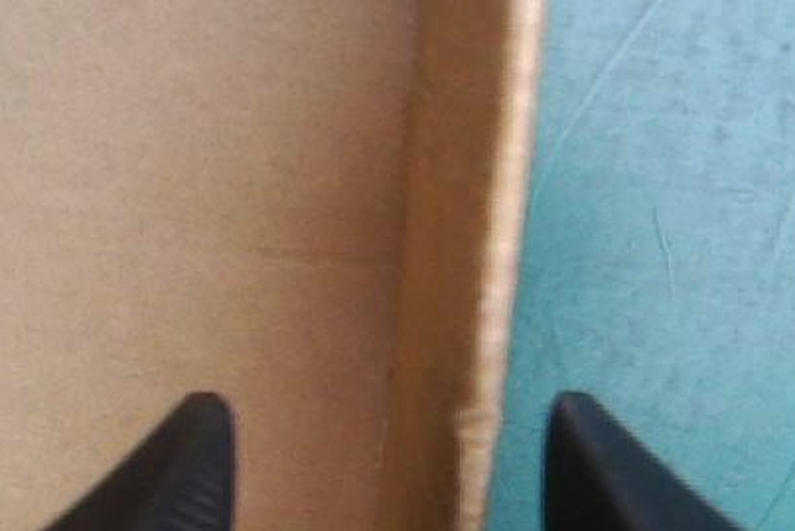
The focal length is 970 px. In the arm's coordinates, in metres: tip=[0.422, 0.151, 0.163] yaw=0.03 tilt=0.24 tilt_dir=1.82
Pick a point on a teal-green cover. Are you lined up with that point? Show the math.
Teal-green cover: at (762, 267)
Where the gripper would land: (399, 323)
Gap right in the image ≈ 0.072 m
Gap up in the image ≈ 0.012 m
Image right, in the arm's axes = (cos(yaw), sin(yaw)) = (cos(0.03), sin(0.03)) = (1.000, 0.030)
Image up, in the arm's axes = (-sin(yaw), cos(yaw)) = (-0.030, 1.000)
Move = gap right × image right + gap up × image up = 0.072 × (1.000, 0.030) + 0.012 × (-0.030, 1.000) = (0.072, 0.014) m
Target = tip + move = (0.422, 0.151) + (0.072, 0.014) = (0.494, 0.165) m
Length of the move = √(0.072² + 0.014²) = 0.073 m
Lined up (within 0.02 m)? 0.073 ≥ 0.02, so no
